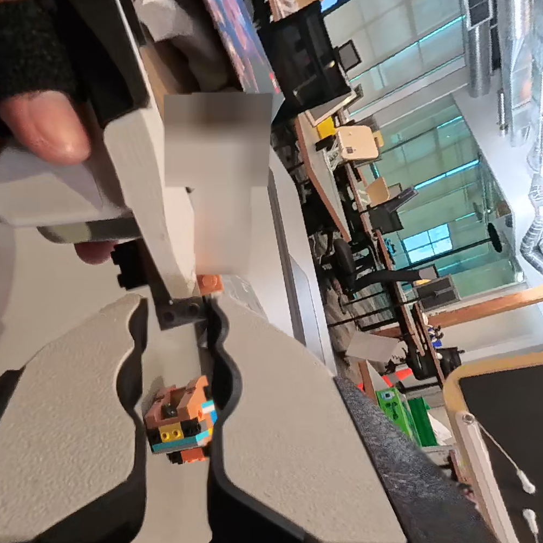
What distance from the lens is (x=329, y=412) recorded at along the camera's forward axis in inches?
3.44

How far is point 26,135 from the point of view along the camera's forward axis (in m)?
0.11

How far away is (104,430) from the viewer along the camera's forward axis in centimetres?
7.2

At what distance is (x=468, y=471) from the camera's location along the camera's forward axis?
1.821 ft

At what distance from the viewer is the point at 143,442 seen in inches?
2.85

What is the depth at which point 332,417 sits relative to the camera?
8.6cm

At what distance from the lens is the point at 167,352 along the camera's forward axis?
302 millimetres

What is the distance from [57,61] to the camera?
11.3 cm

